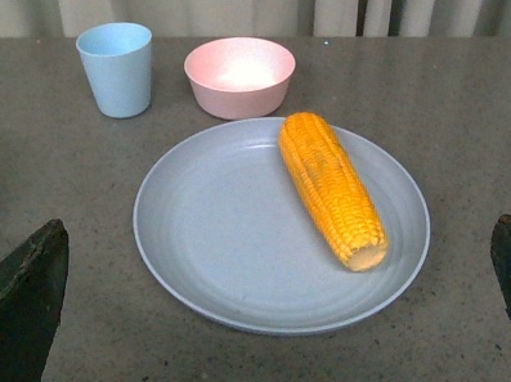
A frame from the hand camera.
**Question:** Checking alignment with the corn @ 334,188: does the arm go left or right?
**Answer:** right

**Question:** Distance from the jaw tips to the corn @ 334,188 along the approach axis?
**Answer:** 230 millimeters

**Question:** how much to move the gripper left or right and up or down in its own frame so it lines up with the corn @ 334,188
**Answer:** right: 65 millimeters, then down: 169 millimeters

